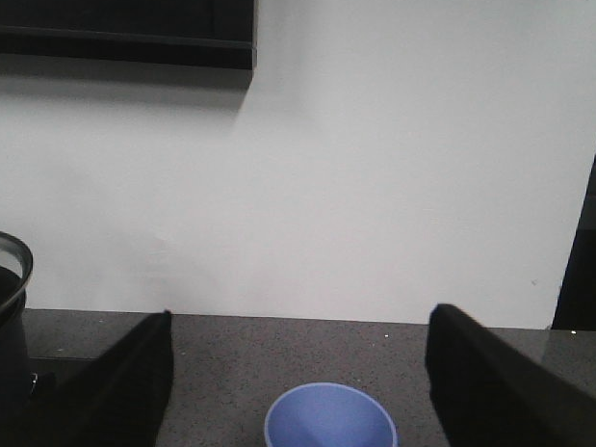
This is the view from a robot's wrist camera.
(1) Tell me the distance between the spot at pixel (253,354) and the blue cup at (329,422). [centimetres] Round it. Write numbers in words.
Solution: Twenty-one centimetres.
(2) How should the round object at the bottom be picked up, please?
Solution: Grip it gently by its sides and keep it steady while lifting.
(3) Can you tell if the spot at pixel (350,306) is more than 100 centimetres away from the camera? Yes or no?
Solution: No.
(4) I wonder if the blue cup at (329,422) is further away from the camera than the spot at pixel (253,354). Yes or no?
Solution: No.
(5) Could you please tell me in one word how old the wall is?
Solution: Unknown
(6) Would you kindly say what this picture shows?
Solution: A round blue object sits on a speckled grey counter in front of a white wall, with dark, blurry gripper fingers on either side and part of a dark, rimmed object at the left edge.
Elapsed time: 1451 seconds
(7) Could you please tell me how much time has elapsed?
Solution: 1451 seconds
